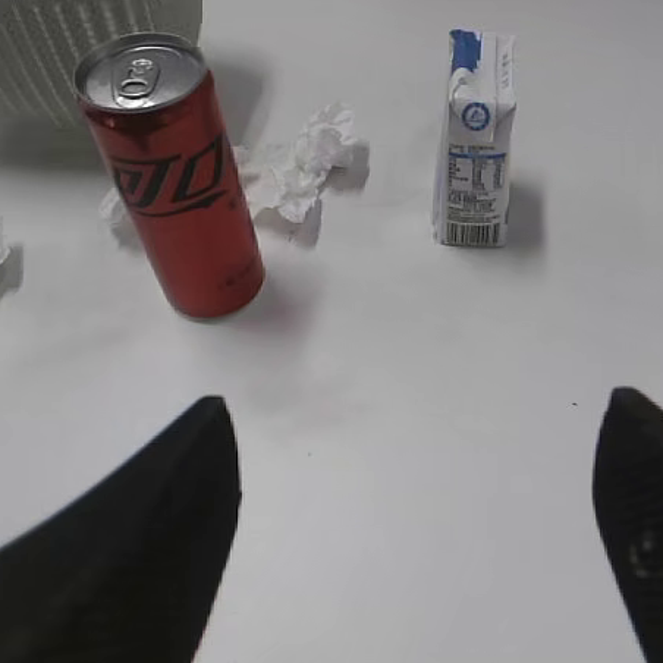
Hit the basket at (x=25, y=28) sideways toward the farthest side edge of the frame. Which way is that, right or left?
=> right
If you counted objects on each side of the photo's vertical midline, which side's count, right or left, would include the basket at (x=25, y=28)?
=> left
